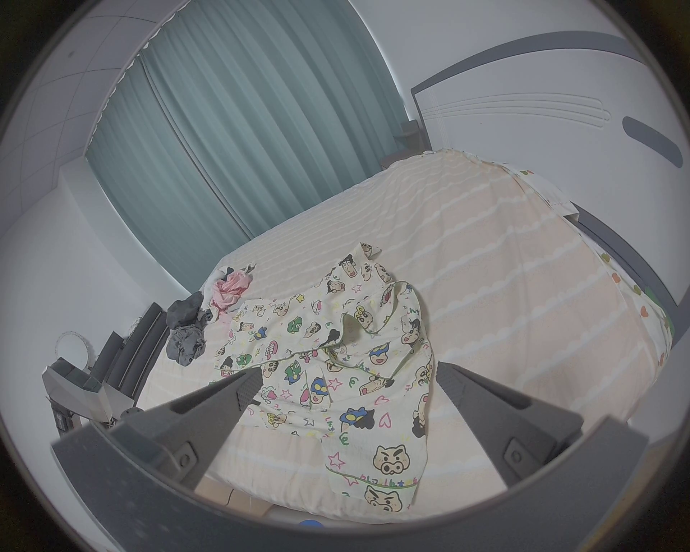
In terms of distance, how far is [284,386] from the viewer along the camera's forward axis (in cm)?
34.8

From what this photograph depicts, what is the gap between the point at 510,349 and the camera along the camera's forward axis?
0.196m

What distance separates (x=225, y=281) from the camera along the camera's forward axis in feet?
2.788

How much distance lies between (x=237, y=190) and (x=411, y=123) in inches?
60.53

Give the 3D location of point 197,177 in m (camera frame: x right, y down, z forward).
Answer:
(-1.360, -0.911, 1.308)

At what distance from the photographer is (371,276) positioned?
408 millimetres

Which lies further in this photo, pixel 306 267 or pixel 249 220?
pixel 249 220

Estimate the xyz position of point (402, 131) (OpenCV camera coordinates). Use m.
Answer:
(0.474, -1.187, 1.252)

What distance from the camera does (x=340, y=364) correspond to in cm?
32.0

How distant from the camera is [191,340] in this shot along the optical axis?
1.964 ft

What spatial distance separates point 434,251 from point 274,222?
161.8cm

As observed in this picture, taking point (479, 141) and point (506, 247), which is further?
point (479, 141)

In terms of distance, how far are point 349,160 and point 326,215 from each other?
0.718m

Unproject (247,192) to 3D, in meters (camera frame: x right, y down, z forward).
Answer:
(-0.875, -0.745, 1.465)

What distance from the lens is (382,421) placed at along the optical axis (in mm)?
222

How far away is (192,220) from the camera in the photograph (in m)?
1.575

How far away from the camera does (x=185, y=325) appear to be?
666 millimetres

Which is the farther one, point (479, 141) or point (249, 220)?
point (249, 220)

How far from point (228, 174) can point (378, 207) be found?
4.746 feet

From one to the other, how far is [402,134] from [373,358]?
1506mm

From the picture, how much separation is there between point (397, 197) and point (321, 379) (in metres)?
0.616

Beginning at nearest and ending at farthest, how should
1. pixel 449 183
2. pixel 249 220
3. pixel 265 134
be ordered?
pixel 449 183 < pixel 265 134 < pixel 249 220

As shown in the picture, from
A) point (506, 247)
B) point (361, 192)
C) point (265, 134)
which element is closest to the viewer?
point (506, 247)
